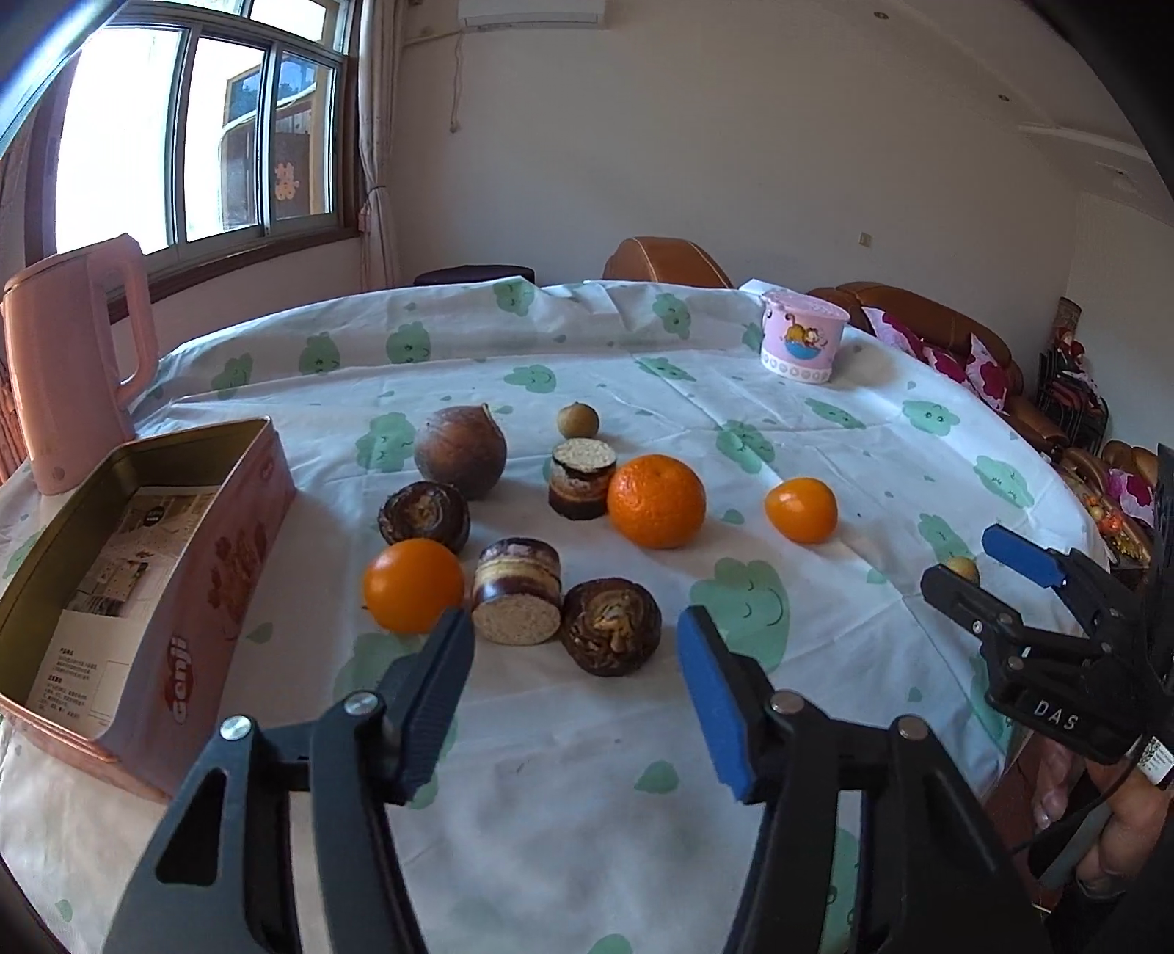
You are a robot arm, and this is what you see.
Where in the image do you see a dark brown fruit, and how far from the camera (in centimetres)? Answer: (611, 634), 14.4 cm
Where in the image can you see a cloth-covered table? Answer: (513, 770)
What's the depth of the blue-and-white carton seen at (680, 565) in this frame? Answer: not in frame
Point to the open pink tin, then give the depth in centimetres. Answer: (219, 580), 14.0 cm
